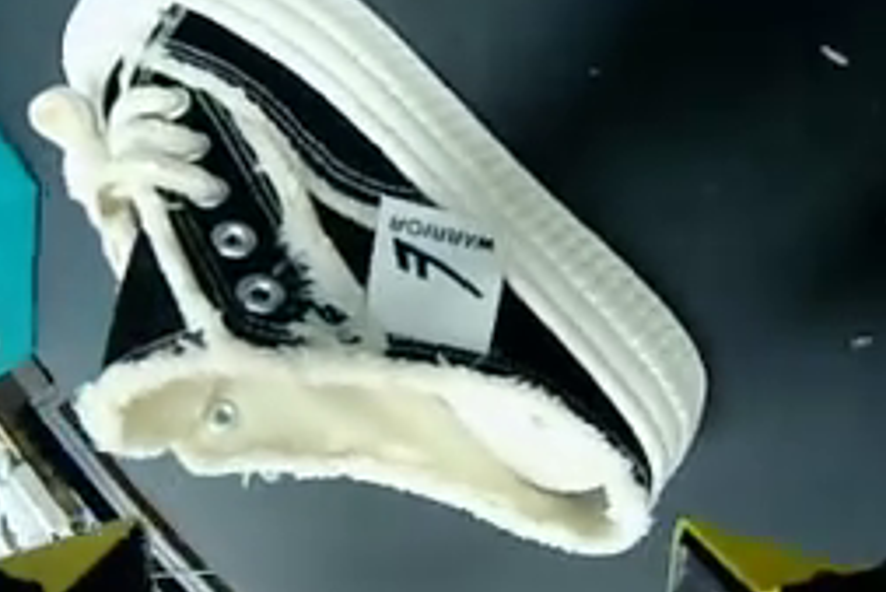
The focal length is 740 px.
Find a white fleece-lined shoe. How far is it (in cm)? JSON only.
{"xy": [358, 288], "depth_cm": 18.9}
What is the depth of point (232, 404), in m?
0.24
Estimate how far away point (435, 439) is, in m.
0.24
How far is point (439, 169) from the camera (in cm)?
21.1
